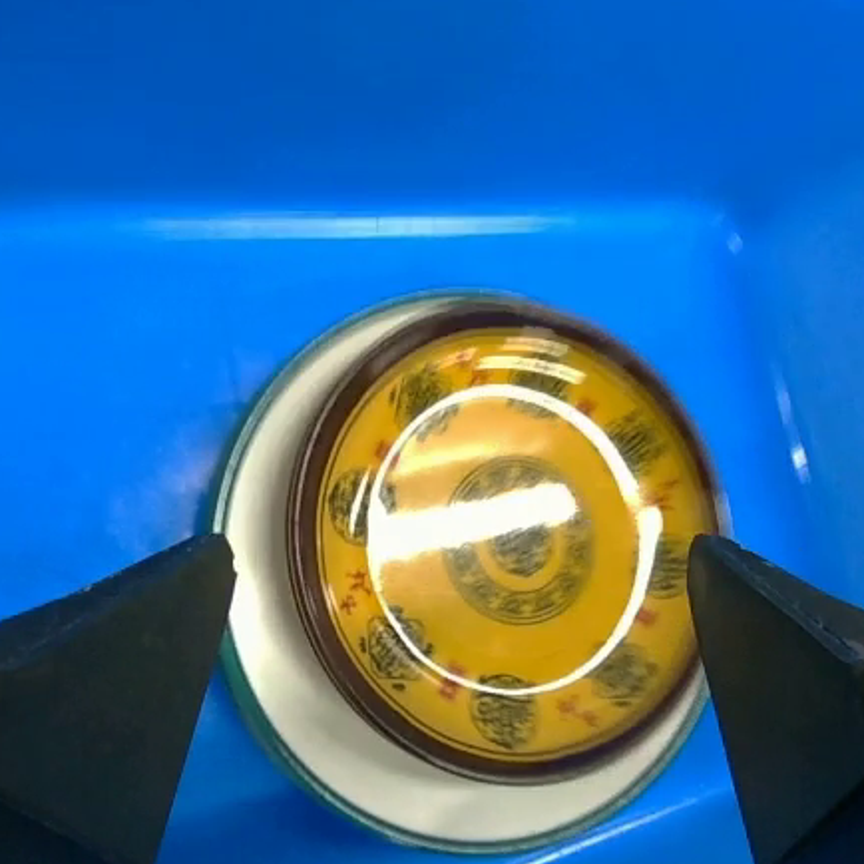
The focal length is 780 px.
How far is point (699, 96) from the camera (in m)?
0.276
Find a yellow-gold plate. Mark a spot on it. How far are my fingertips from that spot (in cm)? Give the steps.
Where the fingertips would meet: pixel (469, 552), depth ≈ 14.9 cm
Yellow-gold plate: pixel (506, 556), depth ≈ 25.1 cm
Ahead = object depth - fingertip depth = 25.1 - 14.9 = 10.2 cm
Right of the fingertips ≈ 0.8 cm
Down from the fingertips ≈ 1.2 cm
Total distance = √(ahead² + right² + down²) = √(10.2² + 0.8² + 1.2²) = 10.3 cm
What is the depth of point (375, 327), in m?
0.245
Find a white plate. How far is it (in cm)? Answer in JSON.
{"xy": [267, 624], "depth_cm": 21.6}
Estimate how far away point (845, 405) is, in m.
0.325
